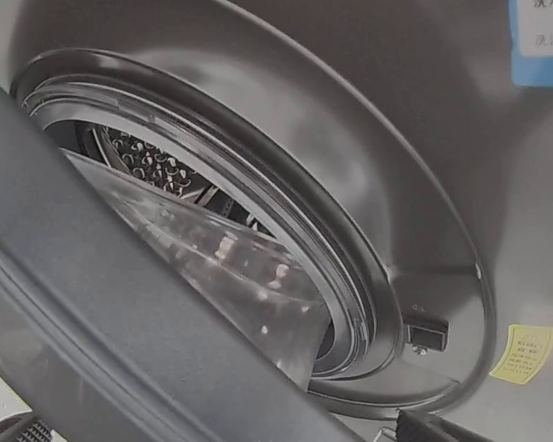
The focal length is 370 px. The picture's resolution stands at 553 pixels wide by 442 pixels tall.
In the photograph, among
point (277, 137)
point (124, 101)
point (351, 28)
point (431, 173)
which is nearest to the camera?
point (351, 28)

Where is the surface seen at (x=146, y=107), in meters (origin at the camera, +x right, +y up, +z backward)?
(-0.052, 0.047, -0.141)

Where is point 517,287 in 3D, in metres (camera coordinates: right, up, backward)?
(0.080, -0.021, -0.112)

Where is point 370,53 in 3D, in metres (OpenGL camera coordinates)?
(0.022, 0.038, -0.081)

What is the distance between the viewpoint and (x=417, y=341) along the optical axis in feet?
0.569

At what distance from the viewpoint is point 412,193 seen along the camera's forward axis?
10.8cm

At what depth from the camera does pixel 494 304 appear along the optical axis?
0.408ft

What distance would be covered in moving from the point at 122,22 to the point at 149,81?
26mm

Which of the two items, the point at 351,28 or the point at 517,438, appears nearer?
the point at 351,28

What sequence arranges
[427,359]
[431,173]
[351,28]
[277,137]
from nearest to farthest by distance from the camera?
[351,28], [431,173], [277,137], [427,359]

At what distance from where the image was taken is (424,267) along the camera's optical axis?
0.131 m

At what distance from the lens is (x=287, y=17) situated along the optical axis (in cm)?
8.3

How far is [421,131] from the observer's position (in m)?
0.090

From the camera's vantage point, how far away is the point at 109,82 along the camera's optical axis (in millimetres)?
139

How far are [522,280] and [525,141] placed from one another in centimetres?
5.3

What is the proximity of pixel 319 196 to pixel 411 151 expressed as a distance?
0.045 metres

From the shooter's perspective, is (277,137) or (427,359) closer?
(277,137)

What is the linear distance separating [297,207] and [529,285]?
8.7cm

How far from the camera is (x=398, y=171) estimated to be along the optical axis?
4.12 inches

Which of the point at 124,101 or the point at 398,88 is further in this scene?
the point at 124,101

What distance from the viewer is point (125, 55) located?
0.120 m

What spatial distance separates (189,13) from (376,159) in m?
0.068

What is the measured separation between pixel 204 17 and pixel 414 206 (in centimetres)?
8.2
